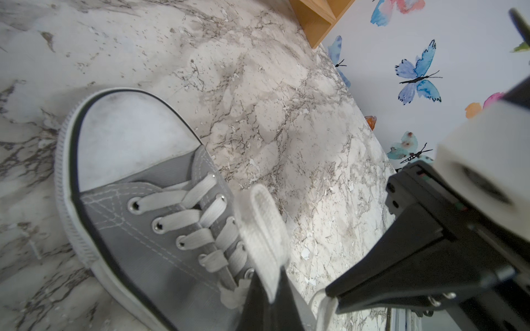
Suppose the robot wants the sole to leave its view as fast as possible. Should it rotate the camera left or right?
right
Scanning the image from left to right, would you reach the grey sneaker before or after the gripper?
before
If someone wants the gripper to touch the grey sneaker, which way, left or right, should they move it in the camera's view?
left
